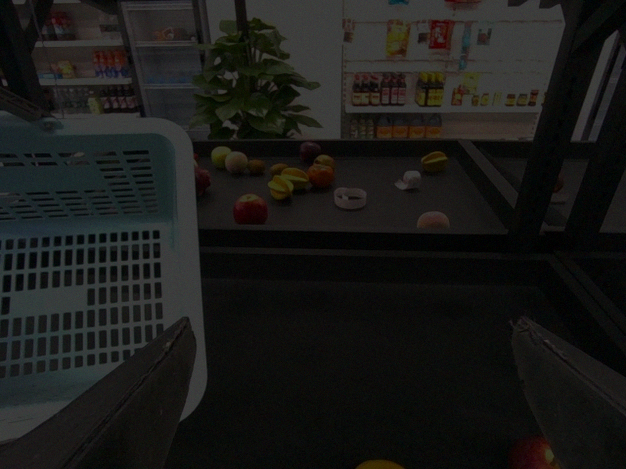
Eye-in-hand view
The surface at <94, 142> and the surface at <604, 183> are 851 millimetres apart.
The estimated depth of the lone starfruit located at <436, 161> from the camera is 1297 millimetres.
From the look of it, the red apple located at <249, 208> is 1022 millimetres from the camera.
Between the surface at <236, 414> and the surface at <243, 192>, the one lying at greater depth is the surface at <243, 192>.
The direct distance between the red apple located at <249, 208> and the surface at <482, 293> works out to 593 millimetres.
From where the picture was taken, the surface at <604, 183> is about 738 millimetres away.
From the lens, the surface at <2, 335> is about 467 millimetres away.
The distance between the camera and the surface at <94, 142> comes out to 369 millimetres.
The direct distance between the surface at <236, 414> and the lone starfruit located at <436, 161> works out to 1035 millimetres.
